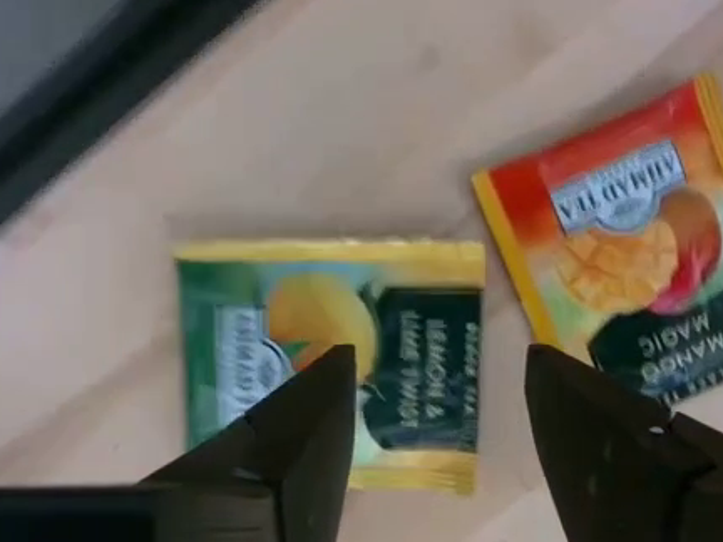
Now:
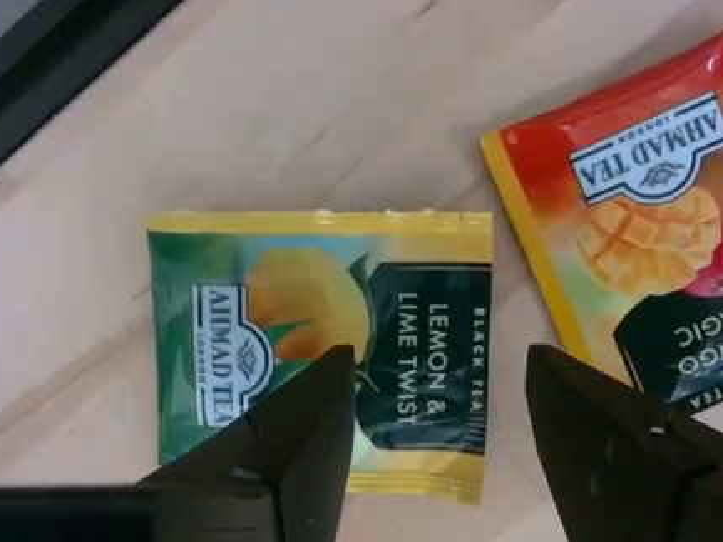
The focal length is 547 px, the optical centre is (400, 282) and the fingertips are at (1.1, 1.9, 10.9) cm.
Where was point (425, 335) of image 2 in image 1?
[426, 350]
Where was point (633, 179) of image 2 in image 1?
[603, 214]
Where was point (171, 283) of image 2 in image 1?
[197, 306]
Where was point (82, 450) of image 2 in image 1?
[118, 455]
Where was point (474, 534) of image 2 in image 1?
[466, 523]
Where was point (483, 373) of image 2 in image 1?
[475, 381]
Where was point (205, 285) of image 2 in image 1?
[227, 307]
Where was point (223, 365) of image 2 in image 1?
[246, 379]
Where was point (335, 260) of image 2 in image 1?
[345, 284]
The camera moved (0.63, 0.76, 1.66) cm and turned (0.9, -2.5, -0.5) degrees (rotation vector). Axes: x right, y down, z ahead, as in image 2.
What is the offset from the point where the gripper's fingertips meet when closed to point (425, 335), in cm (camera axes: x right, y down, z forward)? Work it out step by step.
In image 1: (426, 350)
Lens distortion: small
With the camera's turn undone = (426, 350) rotated by (-0.9, 2.5, 0.5) degrees = (449, 359)
Parallax in x = 449 - 425 = 24 px
Pixels from centre = 449 - 400 = 49 px
Depth = (focal length * move right - pixels from centre * move ahead) / parallax = (547 * 0.63 - 49 * 1.66) / 24 = (344.61 - 81.34) / 24 = 263.27 / 24 = 11.0 cm
Right of the camera = (x - centre x) * depth / focal length = (425 - 400) * 11.0 / 547 = 0.5 cm
Down from the camera = (y - centre y) * depth / focal length = (335 - 282) * 11.0 / 547 = 1.1 cm
From the fingertips = (right, down, depth) - fingertips = (0.5, 1.1, 11.0) - (1.1, 1.9, 10.9) = (-0.6, -0.8, 0.1) cm
Would closing now pinch that exact spot? yes
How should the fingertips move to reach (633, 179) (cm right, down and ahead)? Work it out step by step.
In image 1: (603, 214)
Lens distortion: small
With the camera's turn undone = (603, 214) rotated by (-0.9, 2.5, 0.5) degrees = (631, 224)
Parallax in y = 224 - 179 = 45 px
Pixels from centre = 224 - 282 = -58 px
Depth = (focal length * move down - pixels from centre * move ahead) / parallax = (547 * 0.76 - (-58) * 1.66) / 45 = (415.72 - (-96.28)) / 45 = 512 / 45 = 11.4 cm
Right of the camera = (x - centre x) * depth / focal length = (633 - 400) * 11.4 / 547 = 4.9 cm
Down from the camera = (y - centre y) * depth / focal length = (179 - 282) * 11.4 / 547 = -2.1 cm
From the fingertips = (right, down, depth) - fingertips = (4.9, -2.1, 11.4) - (1.1, 1.9, 10.9) = (3.8, -4.0, 0.5) cm
Would closing now pinch that exact spot? no
